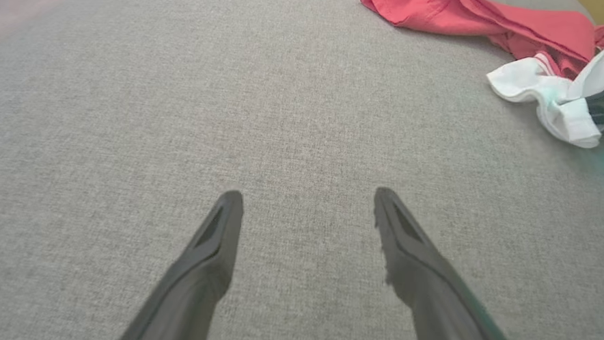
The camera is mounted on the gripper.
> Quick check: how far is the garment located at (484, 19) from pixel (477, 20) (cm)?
0.6 cm
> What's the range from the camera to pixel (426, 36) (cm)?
30.3 cm
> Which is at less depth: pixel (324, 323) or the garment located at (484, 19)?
pixel (324, 323)
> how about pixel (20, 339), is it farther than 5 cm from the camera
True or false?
true
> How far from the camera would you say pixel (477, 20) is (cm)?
29.7 cm
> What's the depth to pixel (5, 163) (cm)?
17.1 cm
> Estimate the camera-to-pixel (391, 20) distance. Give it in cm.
31.1 cm
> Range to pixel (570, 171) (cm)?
20.4 cm
